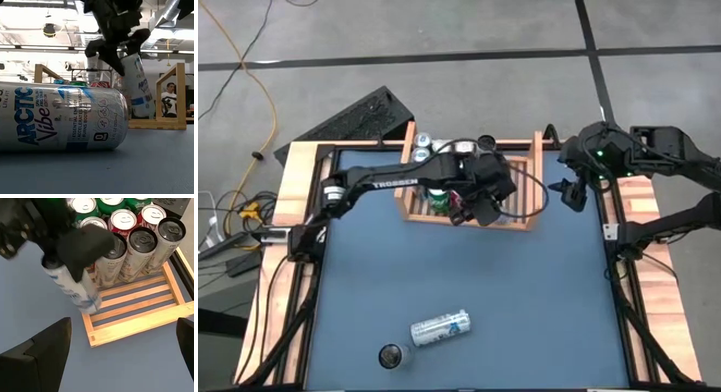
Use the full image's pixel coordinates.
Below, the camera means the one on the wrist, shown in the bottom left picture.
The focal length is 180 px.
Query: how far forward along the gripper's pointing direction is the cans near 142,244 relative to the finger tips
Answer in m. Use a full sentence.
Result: The forward distance from the fingertips along the gripper's axis to the cans near 142,244 is 0.232m.
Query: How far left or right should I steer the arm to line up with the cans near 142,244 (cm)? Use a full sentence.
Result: The lateral move that lines the hand up with the cans near 142,244 is 4.9cm to the right.
